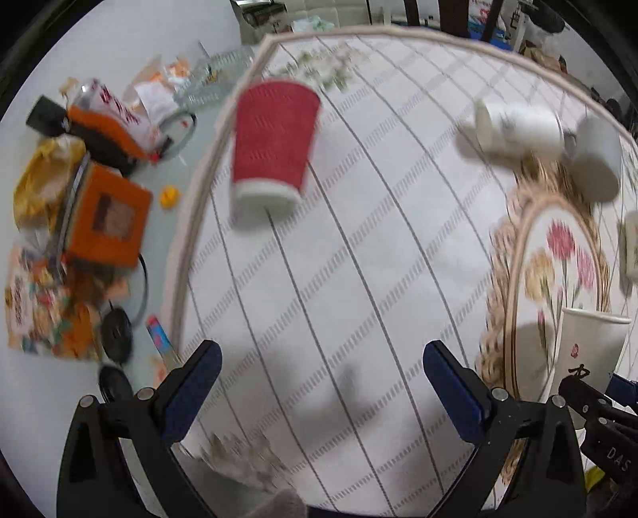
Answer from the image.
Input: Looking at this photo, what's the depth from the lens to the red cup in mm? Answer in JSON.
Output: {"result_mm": 224}
